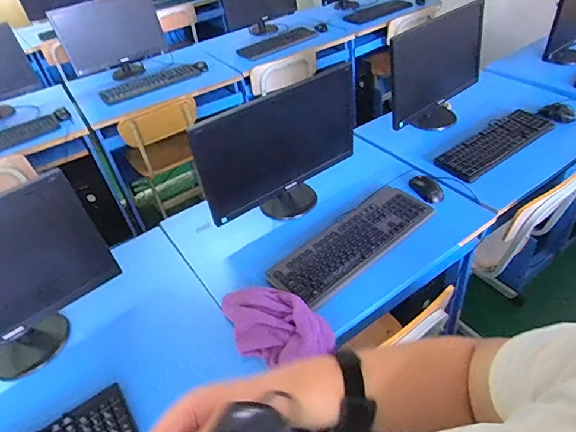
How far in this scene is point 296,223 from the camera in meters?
1.158

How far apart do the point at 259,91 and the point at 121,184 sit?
840 mm

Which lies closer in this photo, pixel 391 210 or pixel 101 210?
pixel 391 210

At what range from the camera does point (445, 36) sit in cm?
138.0

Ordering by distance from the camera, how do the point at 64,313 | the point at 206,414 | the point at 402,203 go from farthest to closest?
the point at 402,203, the point at 64,313, the point at 206,414

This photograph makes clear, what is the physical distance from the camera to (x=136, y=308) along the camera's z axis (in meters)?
0.997

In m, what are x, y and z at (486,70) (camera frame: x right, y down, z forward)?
(0.797, -0.582, 1.626)

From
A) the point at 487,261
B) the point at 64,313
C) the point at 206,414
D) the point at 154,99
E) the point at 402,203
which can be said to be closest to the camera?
the point at 206,414

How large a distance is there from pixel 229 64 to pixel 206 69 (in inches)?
5.18

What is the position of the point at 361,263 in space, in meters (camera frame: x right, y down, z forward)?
(0.175, 0.111, 0.976)

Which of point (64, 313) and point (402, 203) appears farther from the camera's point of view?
point (402, 203)

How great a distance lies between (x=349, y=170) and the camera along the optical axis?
4.171ft

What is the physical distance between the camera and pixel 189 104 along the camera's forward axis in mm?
1908

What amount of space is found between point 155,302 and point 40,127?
119.9 centimetres

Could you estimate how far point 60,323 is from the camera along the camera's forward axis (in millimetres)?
958

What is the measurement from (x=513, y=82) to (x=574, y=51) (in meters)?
0.455

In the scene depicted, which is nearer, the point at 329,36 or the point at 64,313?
the point at 64,313

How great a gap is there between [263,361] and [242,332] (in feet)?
0.237

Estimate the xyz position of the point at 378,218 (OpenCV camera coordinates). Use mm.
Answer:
(235, 7, 1072)

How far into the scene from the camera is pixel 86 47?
203.7 cm

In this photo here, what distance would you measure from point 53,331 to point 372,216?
0.789 meters

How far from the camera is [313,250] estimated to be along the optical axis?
3.313ft

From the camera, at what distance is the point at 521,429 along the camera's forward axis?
0.824 ft
